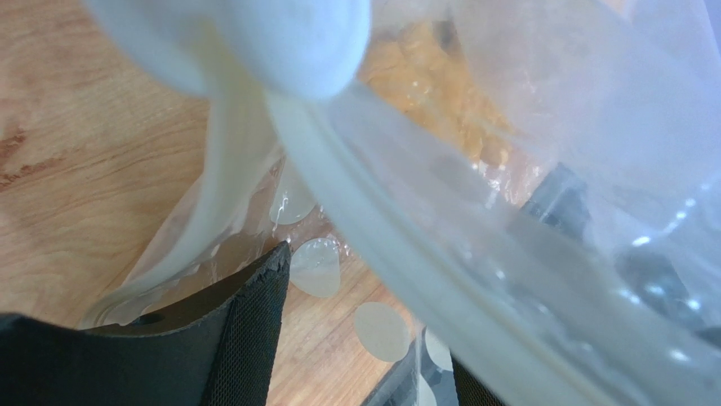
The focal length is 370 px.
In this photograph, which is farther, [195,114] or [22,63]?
[195,114]

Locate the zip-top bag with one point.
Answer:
(525, 170)

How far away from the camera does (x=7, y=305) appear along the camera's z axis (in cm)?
9.6

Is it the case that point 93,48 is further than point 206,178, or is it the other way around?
point 206,178

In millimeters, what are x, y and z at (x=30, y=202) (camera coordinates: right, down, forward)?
(-88, -1, 94)

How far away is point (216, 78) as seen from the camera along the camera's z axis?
115mm

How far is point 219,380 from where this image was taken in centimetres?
7.6

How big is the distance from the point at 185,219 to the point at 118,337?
84 mm

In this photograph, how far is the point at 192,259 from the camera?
12.7 centimetres

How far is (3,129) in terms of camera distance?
8.8cm

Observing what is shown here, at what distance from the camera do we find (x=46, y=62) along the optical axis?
0.090 metres

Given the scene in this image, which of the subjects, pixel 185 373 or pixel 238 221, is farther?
pixel 238 221

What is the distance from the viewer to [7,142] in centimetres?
8.9

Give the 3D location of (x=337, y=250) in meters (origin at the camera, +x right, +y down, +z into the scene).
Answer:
(-0.013, 0.021, 0.171)

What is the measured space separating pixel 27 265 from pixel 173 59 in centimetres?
6.9

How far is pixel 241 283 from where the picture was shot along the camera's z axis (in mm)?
99

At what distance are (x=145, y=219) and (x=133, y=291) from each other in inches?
0.96
